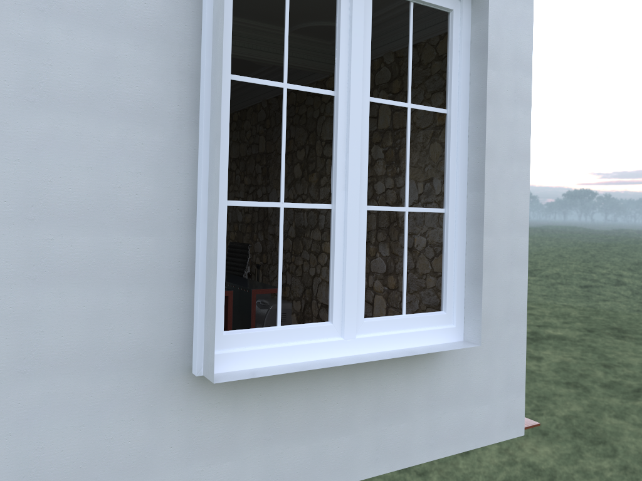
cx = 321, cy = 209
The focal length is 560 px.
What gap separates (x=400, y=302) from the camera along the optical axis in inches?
182

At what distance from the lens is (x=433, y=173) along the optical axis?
4.31 m

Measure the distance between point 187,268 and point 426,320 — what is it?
131 centimetres

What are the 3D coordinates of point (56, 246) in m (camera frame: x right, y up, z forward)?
(-1.02, -0.14, 2.14)

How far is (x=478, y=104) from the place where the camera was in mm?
3033

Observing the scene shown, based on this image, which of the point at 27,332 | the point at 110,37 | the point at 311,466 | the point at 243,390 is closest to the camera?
the point at 27,332

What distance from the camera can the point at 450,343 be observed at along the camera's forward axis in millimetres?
3007

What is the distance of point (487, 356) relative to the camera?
337cm

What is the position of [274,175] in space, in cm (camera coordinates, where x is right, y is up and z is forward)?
(-56, 41, 668)

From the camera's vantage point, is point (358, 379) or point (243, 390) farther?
point (358, 379)

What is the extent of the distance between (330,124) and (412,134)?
1.28 m

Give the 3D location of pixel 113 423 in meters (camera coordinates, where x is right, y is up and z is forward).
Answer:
(-0.84, -0.87, 2.25)

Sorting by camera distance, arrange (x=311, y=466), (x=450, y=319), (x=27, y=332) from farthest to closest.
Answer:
(x=450, y=319), (x=311, y=466), (x=27, y=332)

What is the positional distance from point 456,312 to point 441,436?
754 mm

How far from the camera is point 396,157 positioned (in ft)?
15.4

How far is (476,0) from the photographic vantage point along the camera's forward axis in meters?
3.07

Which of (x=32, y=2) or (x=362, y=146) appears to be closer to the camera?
(x=32, y=2)

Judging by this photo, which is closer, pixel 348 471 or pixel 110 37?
pixel 110 37

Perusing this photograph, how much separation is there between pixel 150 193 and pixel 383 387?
160 cm

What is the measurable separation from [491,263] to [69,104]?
8.12ft

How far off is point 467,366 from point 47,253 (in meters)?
2.36

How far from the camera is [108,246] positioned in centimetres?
224

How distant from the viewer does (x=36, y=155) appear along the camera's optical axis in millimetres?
2104
